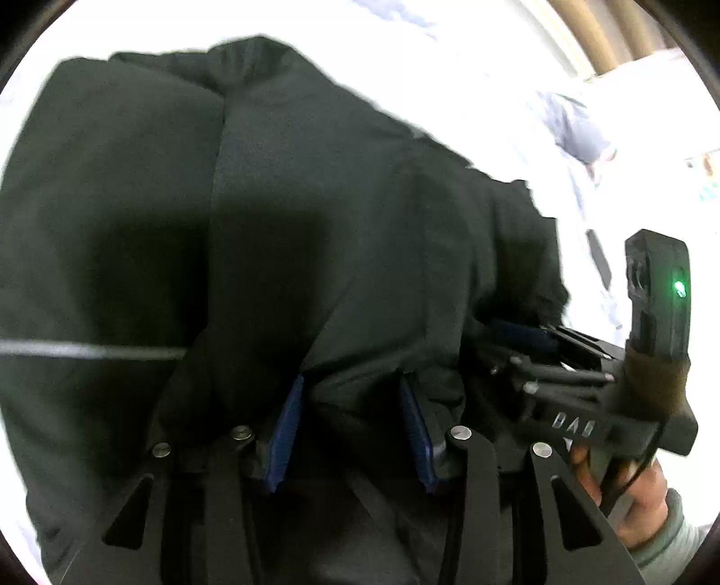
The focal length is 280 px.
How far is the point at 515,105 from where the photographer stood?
0.411 meters

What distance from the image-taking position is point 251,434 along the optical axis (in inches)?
2.93

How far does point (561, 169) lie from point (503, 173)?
1.295 ft

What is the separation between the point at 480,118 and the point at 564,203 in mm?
303

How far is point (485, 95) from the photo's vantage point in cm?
35.6

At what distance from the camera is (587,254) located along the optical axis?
49.1 cm

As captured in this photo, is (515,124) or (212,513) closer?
(212,513)

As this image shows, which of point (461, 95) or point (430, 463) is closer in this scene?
point (430, 463)

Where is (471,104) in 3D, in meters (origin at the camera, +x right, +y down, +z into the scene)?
(0.180, -0.312, 0.320)

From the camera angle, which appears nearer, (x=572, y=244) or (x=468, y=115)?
(x=468, y=115)

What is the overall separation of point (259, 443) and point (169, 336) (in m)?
0.066

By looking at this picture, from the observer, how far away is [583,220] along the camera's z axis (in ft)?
1.685

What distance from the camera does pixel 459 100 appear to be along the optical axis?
0.306m

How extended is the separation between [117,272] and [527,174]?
519 millimetres

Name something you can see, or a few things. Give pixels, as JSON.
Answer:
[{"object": "large black garment", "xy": [279, 216]}]

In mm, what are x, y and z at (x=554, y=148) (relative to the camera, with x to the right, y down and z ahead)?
(509, -401, 490)

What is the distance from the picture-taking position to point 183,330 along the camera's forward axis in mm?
105

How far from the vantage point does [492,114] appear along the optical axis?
348 millimetres
